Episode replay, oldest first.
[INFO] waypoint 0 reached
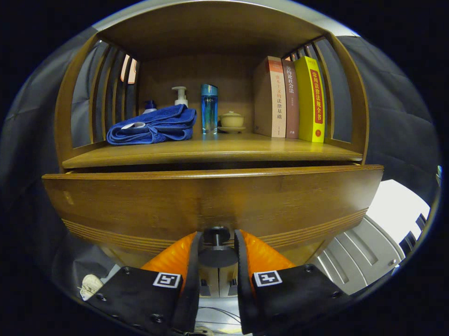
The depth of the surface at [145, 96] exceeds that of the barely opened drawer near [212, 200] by 327 millimetres.
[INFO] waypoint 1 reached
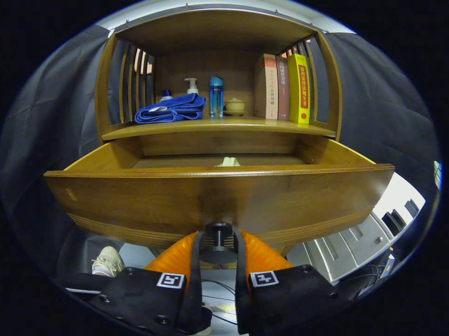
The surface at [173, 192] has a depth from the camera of 120 millimetres.
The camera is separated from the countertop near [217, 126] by 284 millimetres.
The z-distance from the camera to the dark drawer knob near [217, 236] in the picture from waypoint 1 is 125 millimetres.
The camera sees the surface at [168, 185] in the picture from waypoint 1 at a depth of 116 millimetres.
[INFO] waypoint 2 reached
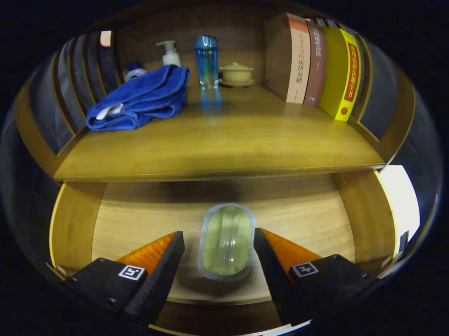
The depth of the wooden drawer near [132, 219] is 231 millimetres.
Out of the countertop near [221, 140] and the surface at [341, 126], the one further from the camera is the surface at [341, 126].
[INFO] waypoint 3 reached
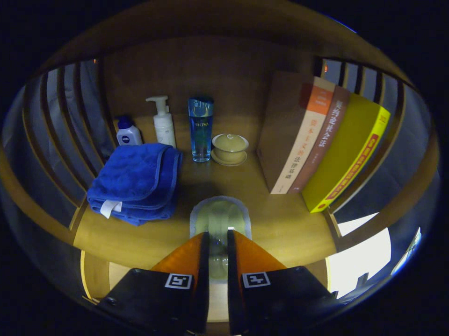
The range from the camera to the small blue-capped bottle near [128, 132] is 328 millimetres.
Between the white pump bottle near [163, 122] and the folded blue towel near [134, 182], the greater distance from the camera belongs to the white pump bottle.
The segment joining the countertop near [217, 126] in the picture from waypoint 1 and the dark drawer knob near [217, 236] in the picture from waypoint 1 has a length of 228 millimetres.
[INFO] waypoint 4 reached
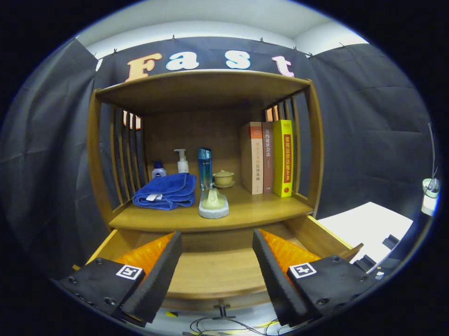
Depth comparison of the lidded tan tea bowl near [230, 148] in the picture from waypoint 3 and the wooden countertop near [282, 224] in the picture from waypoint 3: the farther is the lidded tan tea bowl.
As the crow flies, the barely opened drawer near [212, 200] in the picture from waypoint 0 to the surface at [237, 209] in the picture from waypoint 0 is 25 millimetres.
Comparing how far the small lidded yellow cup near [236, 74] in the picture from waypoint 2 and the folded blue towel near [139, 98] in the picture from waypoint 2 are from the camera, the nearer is the folded blue towel.
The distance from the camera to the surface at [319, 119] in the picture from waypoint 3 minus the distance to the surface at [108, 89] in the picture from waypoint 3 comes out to -65 millimetres.
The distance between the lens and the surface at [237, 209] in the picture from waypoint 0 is 132 millimetres.
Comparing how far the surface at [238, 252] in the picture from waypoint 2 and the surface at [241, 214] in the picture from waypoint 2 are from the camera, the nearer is the surface at [238, 252] in the picture from waypoint 2.
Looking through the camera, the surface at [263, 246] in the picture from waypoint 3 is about 229 millimetres away.
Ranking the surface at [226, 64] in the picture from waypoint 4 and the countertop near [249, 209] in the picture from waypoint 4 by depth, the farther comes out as the surface at [226, 64] in the picture from waypoint 4.
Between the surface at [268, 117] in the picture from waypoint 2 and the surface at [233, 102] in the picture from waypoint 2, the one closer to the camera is the surface at [268, 117] in the picture from waypoint 2.
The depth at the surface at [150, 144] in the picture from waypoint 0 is 264 millimetres.
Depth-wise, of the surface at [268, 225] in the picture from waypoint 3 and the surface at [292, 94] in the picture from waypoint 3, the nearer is the surface at [292, 94] in the picture from waypoint 3.
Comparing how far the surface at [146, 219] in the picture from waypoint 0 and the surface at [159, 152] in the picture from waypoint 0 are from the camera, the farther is the surface at [159, 152] in the picture from waypoint 0.
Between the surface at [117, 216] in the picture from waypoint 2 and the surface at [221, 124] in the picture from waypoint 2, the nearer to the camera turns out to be the surface at [221, 124] in the picture from waypoint 2.
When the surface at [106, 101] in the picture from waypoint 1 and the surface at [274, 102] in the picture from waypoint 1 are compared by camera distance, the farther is the surface at [274, 102] in the picture from waypoint 1.
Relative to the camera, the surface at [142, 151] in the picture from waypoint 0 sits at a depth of 197 millimetres.
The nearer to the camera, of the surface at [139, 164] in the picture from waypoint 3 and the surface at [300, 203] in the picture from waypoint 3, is the surface at [139, 164] in the picture from waypoint 3.
